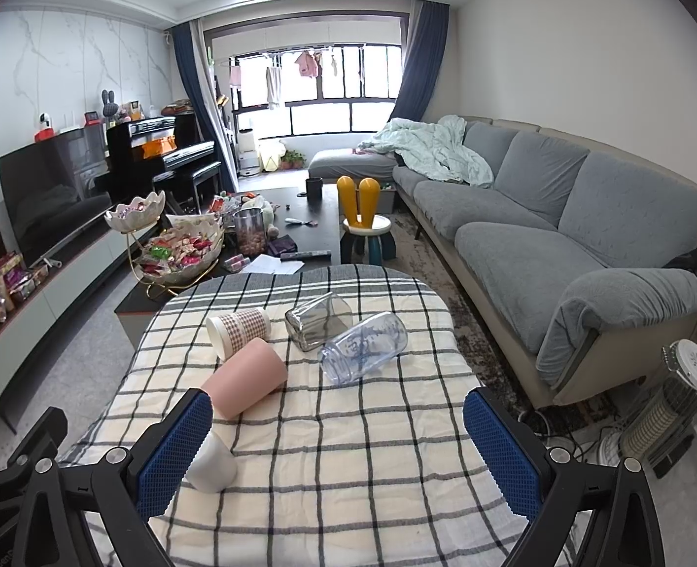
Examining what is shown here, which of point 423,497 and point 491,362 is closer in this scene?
point 423,497

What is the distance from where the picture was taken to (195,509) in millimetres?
238

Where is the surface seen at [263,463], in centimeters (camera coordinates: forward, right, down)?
(30.2, -9.8, 21.0)

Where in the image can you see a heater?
(673, 408)

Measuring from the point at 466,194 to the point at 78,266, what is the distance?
2.215 meters

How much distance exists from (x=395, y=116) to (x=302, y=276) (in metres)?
3.035

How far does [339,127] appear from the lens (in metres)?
4.396

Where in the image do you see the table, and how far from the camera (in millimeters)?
[373,516], 248 millimeters

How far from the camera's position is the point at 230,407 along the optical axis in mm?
332

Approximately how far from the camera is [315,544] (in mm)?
220

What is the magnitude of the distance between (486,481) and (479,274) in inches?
32.80

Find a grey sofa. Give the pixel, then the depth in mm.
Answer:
[579, 241], 1059 mm

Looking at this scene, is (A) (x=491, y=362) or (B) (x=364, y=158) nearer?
(A) (x=491, y=362)

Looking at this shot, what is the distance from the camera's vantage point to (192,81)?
2.542m

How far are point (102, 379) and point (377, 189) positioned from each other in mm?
1543

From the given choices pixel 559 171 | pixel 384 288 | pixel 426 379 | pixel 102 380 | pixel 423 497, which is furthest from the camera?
pixel 559 171

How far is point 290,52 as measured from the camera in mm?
3287

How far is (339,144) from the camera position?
447.5 cm

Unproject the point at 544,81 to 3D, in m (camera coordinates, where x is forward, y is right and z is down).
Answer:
(1.427, 1.369, -1.426)

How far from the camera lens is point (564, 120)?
136.7 cm
